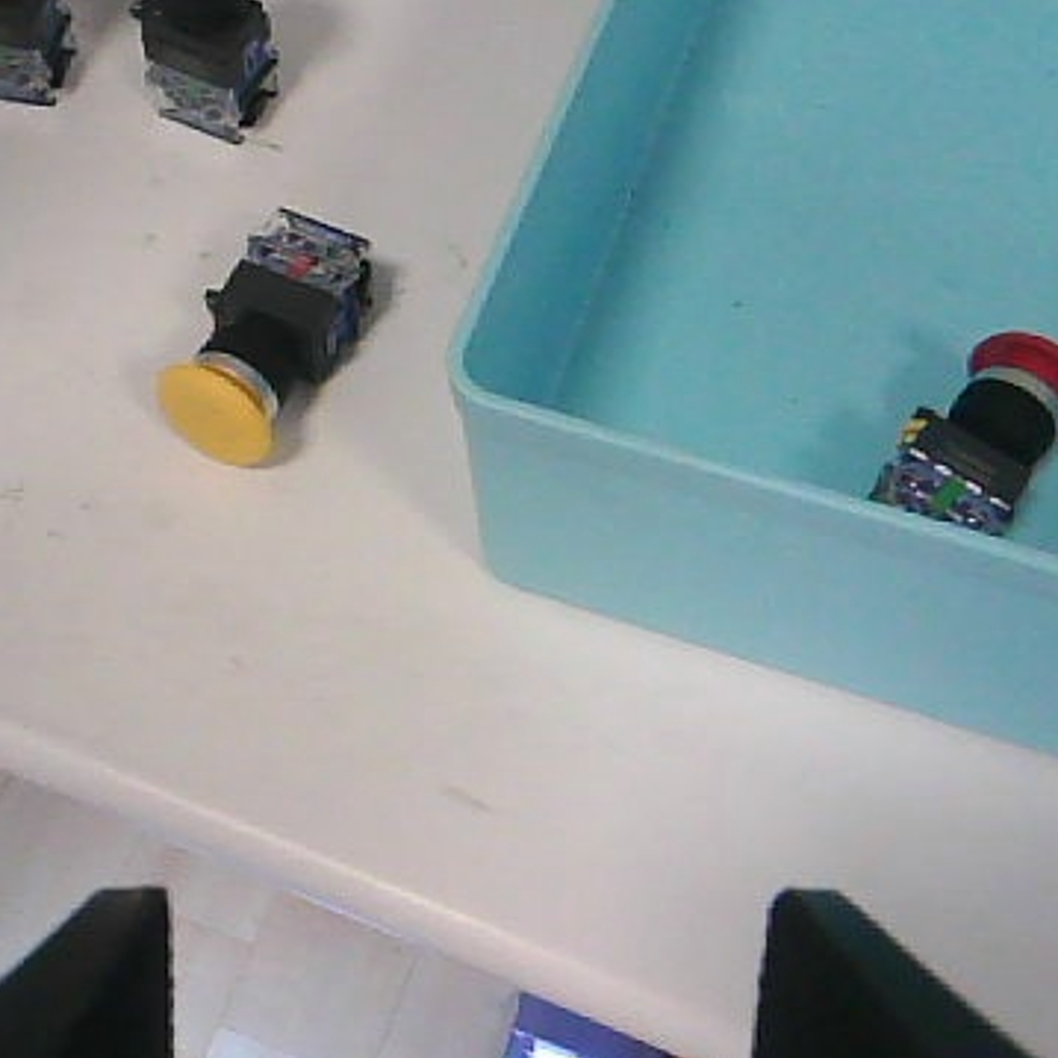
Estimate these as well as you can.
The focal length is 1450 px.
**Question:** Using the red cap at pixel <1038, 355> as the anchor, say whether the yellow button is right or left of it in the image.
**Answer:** Left

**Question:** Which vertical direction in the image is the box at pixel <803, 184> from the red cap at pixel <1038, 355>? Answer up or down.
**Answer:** Up

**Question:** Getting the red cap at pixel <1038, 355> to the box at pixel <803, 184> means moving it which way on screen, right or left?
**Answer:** Left

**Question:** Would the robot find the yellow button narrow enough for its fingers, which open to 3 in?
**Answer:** Yep

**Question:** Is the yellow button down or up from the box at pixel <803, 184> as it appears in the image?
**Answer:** Down

